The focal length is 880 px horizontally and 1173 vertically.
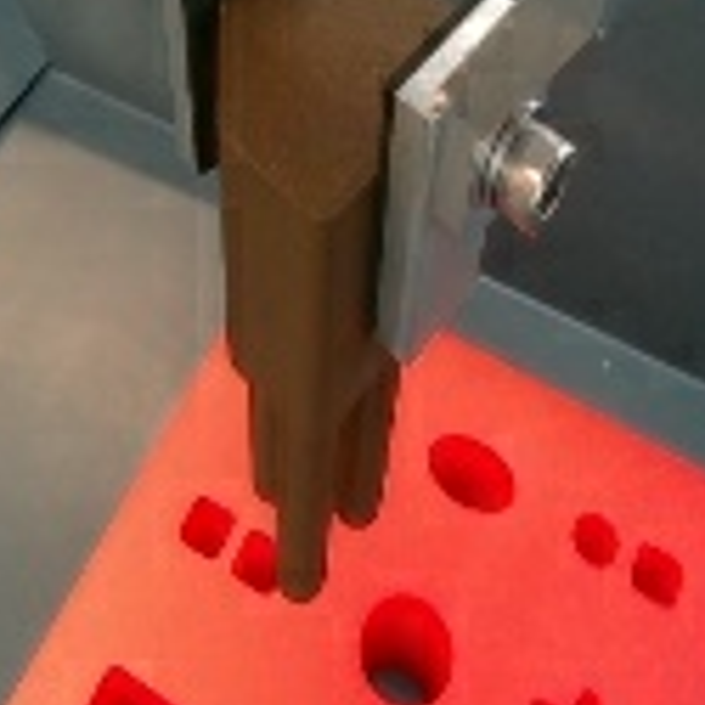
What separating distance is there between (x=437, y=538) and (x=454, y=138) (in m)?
0.26

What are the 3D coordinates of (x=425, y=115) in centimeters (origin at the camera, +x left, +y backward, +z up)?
(-0.9, -11.2, 2.2)

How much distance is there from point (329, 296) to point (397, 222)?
12 mm

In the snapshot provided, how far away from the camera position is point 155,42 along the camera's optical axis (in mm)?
512

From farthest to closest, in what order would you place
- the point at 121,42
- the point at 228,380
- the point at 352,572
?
1. the point at 121,42
2. the point at 228,380
3. the point at 352,572

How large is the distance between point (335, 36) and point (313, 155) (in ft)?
0.07

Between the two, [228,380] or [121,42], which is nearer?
[228,380]

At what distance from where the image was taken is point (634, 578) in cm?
37.2

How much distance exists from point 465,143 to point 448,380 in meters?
0.29

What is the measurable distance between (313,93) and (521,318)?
14.55 inches

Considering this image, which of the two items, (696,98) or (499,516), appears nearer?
(499,516)

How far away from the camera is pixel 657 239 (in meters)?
0.45

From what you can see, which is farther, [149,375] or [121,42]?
[121,42]

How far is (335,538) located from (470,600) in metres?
0.06

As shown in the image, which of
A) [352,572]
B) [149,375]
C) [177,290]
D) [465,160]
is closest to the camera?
[465,160]

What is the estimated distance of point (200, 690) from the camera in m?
0.32

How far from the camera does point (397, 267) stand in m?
0.13

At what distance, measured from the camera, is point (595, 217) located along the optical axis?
0.46 m

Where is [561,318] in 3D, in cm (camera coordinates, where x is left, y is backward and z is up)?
(-11.1, -48.5, 1.3)

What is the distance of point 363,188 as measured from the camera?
11.8 centimetres

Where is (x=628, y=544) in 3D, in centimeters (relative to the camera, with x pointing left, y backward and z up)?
(-11.1, -36.3, -5.8)

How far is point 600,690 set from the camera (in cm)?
33.2

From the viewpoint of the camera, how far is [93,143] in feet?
1.73
